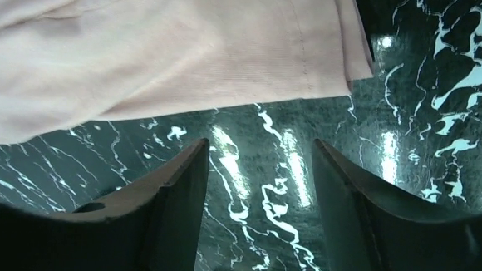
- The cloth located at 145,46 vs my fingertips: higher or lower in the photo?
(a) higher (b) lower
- (a) higher
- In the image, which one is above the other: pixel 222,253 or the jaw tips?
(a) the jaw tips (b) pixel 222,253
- (a) the jaw tips
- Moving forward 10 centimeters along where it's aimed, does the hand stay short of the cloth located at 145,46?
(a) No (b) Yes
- (a) No
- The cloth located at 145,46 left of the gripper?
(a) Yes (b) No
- (a) Yes
